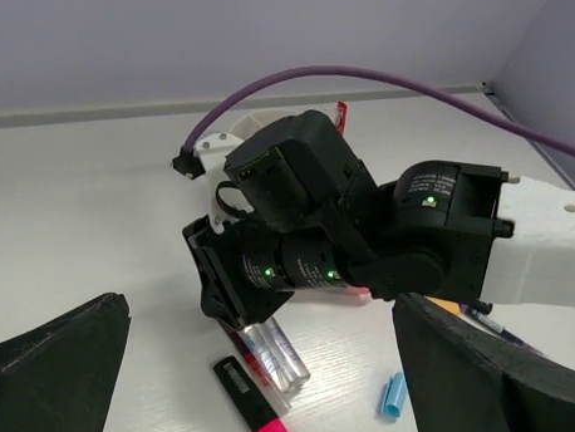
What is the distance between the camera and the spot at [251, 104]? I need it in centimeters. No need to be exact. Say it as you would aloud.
Seventy-four centimetres
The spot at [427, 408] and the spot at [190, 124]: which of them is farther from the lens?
The spot at [190, 124]
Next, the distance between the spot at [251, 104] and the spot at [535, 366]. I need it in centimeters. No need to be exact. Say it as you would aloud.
Sixty-nine centimetres
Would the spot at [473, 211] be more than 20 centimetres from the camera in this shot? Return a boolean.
True
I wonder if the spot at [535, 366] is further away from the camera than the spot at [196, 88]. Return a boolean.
False
